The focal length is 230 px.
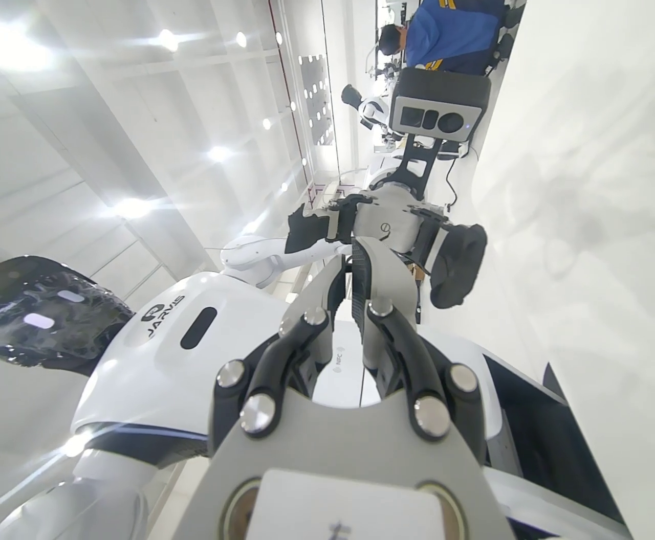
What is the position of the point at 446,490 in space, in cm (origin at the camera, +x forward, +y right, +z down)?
(4.9, 2.1, 5.1)

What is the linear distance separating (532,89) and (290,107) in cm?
735.6

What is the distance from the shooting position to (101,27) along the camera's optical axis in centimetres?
300.3

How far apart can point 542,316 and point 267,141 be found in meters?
6.501

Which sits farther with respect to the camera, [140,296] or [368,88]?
[368,88]

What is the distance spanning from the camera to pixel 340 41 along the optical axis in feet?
17.934

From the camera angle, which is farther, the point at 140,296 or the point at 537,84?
the point at 140,296

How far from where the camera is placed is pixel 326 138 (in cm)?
676.6

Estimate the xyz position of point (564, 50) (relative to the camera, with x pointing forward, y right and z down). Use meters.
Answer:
(0.272, 0.259, -0.242)

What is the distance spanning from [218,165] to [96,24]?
2167mm

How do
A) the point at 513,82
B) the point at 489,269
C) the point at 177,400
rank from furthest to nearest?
the point at 489,269, the point at 513,82, the point at 177,400

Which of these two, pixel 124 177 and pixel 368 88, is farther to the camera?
pixel 368 88

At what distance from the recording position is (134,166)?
11.652 feet

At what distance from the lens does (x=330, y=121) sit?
21.305 ft

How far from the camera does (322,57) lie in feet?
19.042

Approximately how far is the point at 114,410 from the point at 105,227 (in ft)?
14.734

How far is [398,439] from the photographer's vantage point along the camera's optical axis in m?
0.054

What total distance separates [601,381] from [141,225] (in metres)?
4.977

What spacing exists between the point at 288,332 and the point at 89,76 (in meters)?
5.019

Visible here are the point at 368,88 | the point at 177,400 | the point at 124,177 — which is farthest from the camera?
the point at 368,88

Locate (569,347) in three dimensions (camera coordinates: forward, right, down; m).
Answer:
(0.237, 0.230, 0.098)

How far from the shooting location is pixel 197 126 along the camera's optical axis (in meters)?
4.159

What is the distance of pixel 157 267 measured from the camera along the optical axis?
3930 millimetres
